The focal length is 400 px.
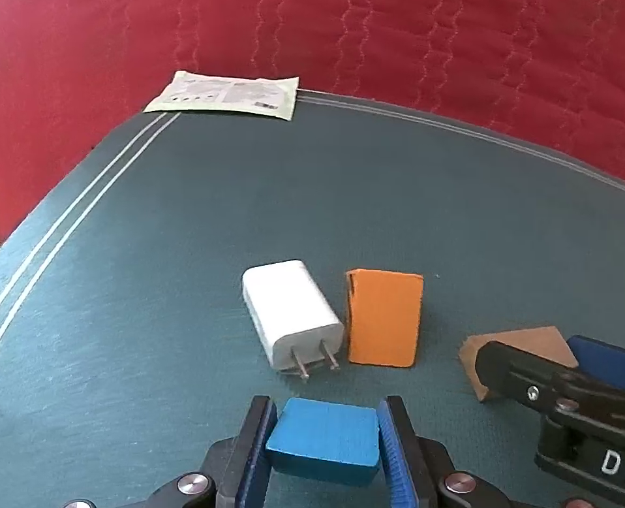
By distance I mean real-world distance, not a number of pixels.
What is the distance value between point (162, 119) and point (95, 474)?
307 millimetres

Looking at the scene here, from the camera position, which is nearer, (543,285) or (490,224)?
(543,285)

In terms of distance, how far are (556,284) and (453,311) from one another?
0.308ft

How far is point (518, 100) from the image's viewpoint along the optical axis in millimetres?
427

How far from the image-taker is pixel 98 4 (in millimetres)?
397

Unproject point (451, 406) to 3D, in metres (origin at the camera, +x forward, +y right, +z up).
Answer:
(0.154, 0.059, -0.063)

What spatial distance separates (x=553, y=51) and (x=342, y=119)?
0.938 ft

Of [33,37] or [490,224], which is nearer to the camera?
[490,224]

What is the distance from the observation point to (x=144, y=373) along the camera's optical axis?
0.149 m

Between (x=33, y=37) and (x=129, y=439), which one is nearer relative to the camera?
(x=129, y=439)

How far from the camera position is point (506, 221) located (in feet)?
0.919

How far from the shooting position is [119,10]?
1.322ft

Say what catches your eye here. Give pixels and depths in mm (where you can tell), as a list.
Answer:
- green table (458, 210): 279 mm
- orange wedge (385, 317): 167 mm
- brown block (533, 341)
- paper leaflet (224, 96): 377 mm
- white plug charger (290, 314): 154 mm
- small blue block (322, 441): 93 mm

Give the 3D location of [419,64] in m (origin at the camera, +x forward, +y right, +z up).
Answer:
(0.422, 0.121, 0.224)

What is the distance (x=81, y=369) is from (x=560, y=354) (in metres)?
0.220

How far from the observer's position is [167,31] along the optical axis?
42.0cm

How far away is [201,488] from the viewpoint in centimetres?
6.8

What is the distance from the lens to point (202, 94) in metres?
0.378
